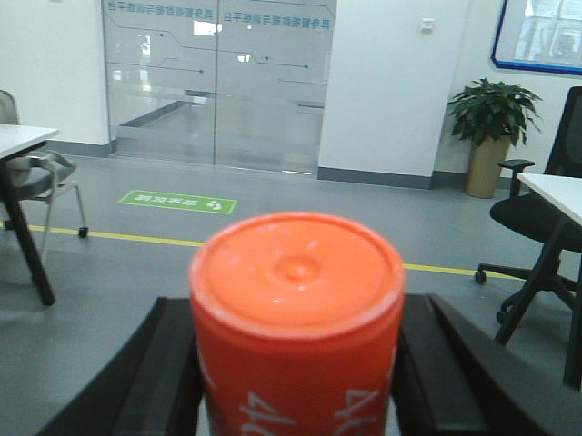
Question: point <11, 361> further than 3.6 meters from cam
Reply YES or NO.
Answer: NO

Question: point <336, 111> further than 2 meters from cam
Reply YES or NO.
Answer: YES

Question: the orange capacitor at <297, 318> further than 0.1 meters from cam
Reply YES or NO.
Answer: NO

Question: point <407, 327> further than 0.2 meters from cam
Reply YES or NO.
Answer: NO

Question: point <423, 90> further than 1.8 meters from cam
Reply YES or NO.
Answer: YES

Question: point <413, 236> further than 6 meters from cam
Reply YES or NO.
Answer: NO

